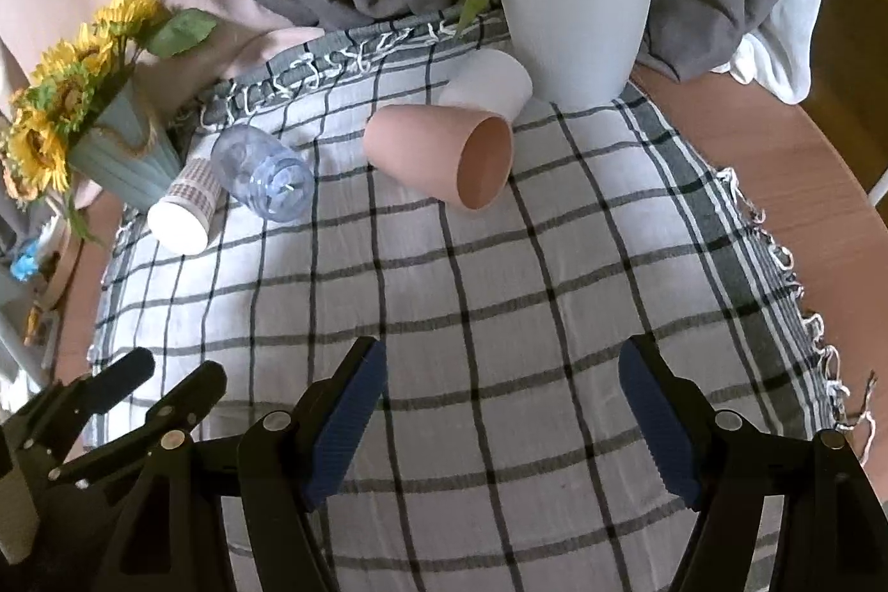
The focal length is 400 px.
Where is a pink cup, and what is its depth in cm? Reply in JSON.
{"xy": [455, 154], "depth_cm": 24.6}
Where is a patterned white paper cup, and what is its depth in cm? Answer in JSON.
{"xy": [182, 217], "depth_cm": 27.9}
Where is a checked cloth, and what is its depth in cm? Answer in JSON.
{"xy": [501, 495], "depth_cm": 19.0}
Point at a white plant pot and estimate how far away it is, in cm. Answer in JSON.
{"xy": [576, 15], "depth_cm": 26.4}
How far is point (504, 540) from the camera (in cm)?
17.4
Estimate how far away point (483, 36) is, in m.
0.430
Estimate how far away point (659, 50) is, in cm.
36.9
